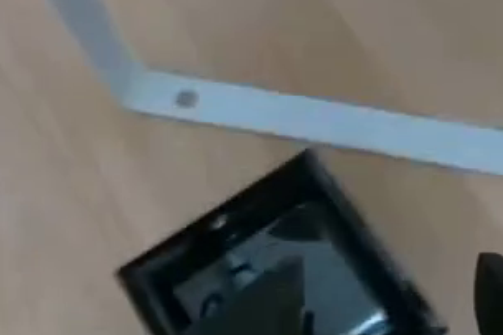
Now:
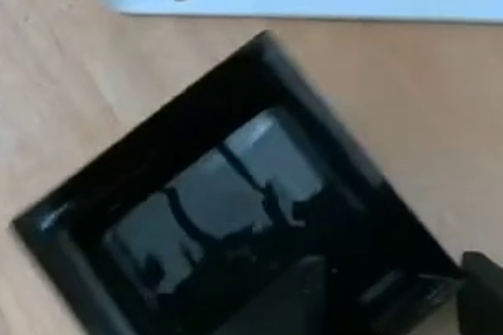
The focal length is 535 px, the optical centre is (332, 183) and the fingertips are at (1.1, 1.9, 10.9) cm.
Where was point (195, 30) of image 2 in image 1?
[195, 133]
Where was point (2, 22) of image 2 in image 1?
[16, 102]
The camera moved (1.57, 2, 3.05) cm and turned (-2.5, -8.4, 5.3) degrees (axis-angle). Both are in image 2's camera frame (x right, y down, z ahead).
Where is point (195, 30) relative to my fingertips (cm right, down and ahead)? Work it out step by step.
Same point in image 1: (195, 133)
Lens distortion: small
Without the rotation = (195, 133) rotated by (2.5, 8.4, -5.3) degrees = (271, 120)
Shift in y = 120 - 30 = 90 px
Pixels from centre = 120 - 183 = -63 px
Depth = (focal length × move down - pixels from centre × move ahead) / shift = (535 × 2 - (-63) × 3.05) / 90 = (1070 - (-192.15)) / 90 = 1262.15 / 90 = 14.0 cm
Right of the camera = (x - centre x) × depth / focal length = (195 - 332) × 14.0 / 535 = -3.6 cm
Down from the camera = (y - centre y) × depth / focal length = (30 - 183) × 14.0 / 535 = -4.0 cm
From the fingertips = (right, down, depth) - fingertips = (-3.6, -4.0, 14.0) - (1.1, 1.9, 10.9) = (-4.7, -5.9, 3.1) cm
Between the fingers? no
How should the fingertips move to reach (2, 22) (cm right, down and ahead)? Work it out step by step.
Same point in image 1: (16, 102)
Lens distortion: small
Without the rotation = (16, 102) rotated by (2.5, 8.4, -5.3) degrees = (106, 109)
Shift in x = 106 - 2 = 104 px
Pixels from centre = 106 - 332 = -226 px
Depth = (focal length × move right - pixels from centre × move ahead) / shift = (535 × 1.57 - (-226) × 3.05) / 104 = (839.95 - (-689.3)) / 104 = 1529.25 / 104 = 14.7 cm
Right of the camera ≈ -9.2 cm
Down from the camera ≈ -4.5 cm
From the fingertips = (right, down, depth) - fingertips = (-9.2, -4.5, 14.7) - (1.1, 1.9, 10.9) = (-10.3, -6.4, 3.8) cm
Between the fingers? no
